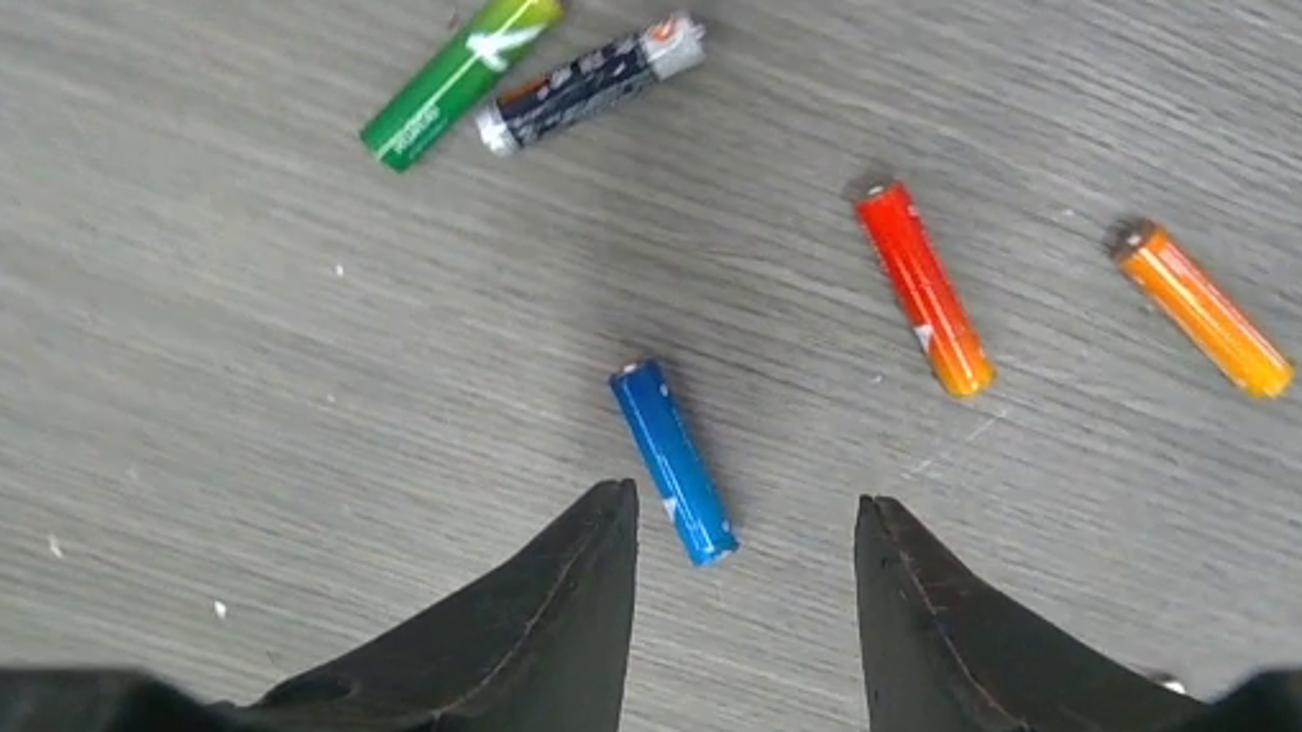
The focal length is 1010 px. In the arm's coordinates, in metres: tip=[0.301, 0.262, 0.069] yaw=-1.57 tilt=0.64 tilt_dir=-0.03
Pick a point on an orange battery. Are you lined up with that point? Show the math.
Orange battery: at (942, 323)
Going straight down, the gripper lands at: (740, 412)
Gap right in the picture ≈ 0.038 m
Gap up in the picture ≈ 0.019 m
Picture right, in the arm's axes = (cos(yaw), sin(yaw)) = (cos(-1.57), sin(-1.57)) = (0.001, -1.000)
Picture up, in the arm's axes = (-sin(yaw), cos(yaw)) = (1.000, 0.001)
Move = gap right × picture right + gap up × picture up = 0.038 × (0.001, -1.000) + 0.019 × (1.000, 0.001) = (0.019, -0.038) m
New position = tip + move = (0.301, 0.262) + (0.019, -0.038) = (0.320, 0.224) m
Distance to move = √(0.019² + (-0.038)²) = 0.042 m
Lined up (within 0.02 m)? 0.042 ≥ 0.02, so no
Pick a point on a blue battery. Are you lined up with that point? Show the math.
Blue battery: at (640, 387)
Going straight down, the gripper lands at: (740, 412)
Gap right in the picture ≈ -0.019 m
Gap up in the picture ≈ 0.006 m
Picture right, in the arm's axes = (cos(yaw), sin(yaw)) = (cos(-1.57), sin(-1.57)) = (0.001, -1.000)
Picture up, in the arm's axes = (-sin(yaw), cos(yaw)) = (1.000, 0.001)
Move = gap right × picture right + gap up × picture up = -0.019 × (0.001, -1.000) + 0.006 × (1.000, 0.001) = (0.006, 0.019) m
New position = tip + move = (0.301, 0.262) + (0.006, 0.019) = (0.307, 0.281) m
Distance to move = √(0.006² + 0.019²) = 0.01992 m
Lined up (within 0.02 m)? 0.01992 < 0.02, so yes
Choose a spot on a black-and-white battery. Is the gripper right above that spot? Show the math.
Black-and-white battery: at (594, 80)
Going straight down, the gripper lands at: (740, 412)
Gap right in the picture ≈ -0.025 m
Gap up in the picture ≈ 0.063 m
Picture right, in the arm's axes = (cos(yaw), sin(yaw)) = (cos(-1.57), sin(-1.57)) = (0.001, -1.000)
Picture up, in the arm's axes = (-sin(yaw), cos(yaw)) = (1.000, 0.001)
Move = gap right × picture right + gap up × picture up = -0.025 × (0.001, -1.000) + 0.063 × (1.000, 0.001) = (0.063, 0.025) m
New position = tip + move = (0.301, 0.262) + (0.063, 0.025) = (0.364, 0.287) m
Distance to move = √(0.063² + 0.025²) = 0.068 m
Lined up (within 0.02 m)? 0.068 ≥ 0.02, so no
